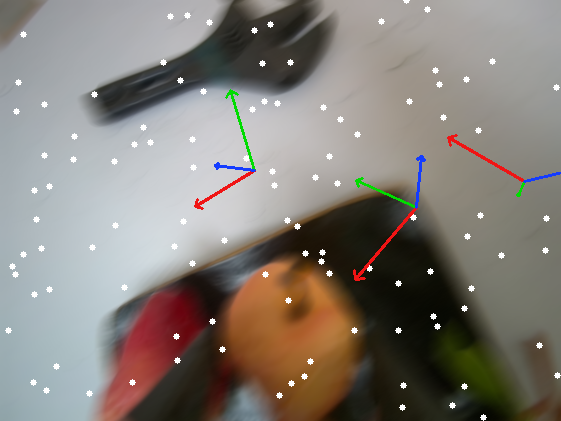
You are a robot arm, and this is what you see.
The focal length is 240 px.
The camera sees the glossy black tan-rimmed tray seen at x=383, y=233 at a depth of 12.7 centimetres.
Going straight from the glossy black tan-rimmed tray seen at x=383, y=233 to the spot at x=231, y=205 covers 10.2 centimetres.
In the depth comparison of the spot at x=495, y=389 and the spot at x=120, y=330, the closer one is the spot at x=495, y=389.
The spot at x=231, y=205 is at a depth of 17.0 centimetres.
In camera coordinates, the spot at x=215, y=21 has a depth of 19.6 centimetres.
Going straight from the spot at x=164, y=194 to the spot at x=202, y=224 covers 3.9 centimetres.
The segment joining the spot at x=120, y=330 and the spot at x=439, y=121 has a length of 23.7 centimetres.
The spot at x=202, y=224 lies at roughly 17.2 centimetres from the camera.
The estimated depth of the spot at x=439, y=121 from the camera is 14.9 centimetres.
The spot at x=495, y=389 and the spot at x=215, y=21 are 27.8 centimetres apart.
